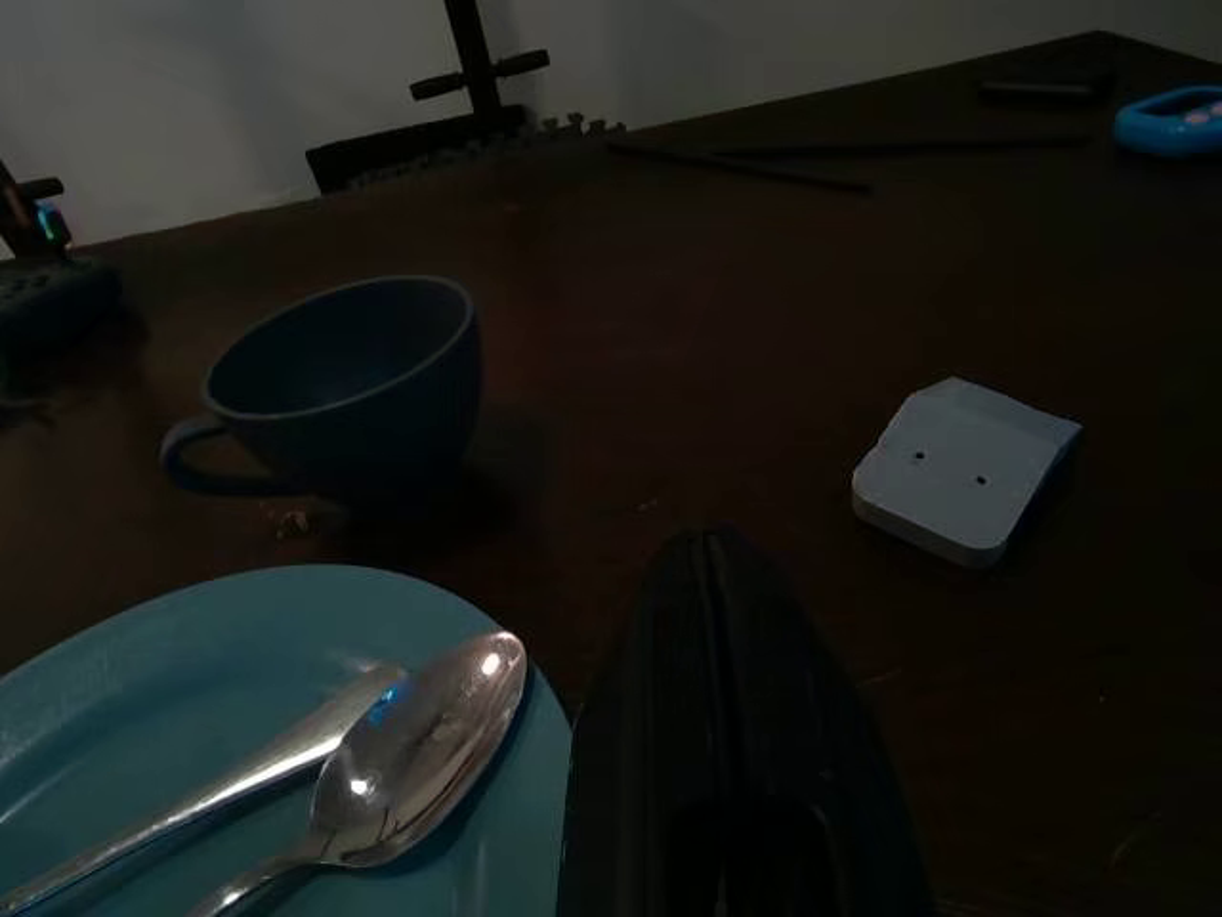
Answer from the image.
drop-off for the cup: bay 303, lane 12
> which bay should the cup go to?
bay 303
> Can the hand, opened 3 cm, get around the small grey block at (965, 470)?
no
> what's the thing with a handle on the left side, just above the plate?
a dark blue cup
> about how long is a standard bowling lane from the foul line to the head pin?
it's about 18 metres, or 60 feet, long.
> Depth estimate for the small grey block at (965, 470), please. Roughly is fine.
Looks like 23 cm.
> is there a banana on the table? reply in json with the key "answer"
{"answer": "no"}
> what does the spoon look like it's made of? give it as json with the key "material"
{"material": "metal"}
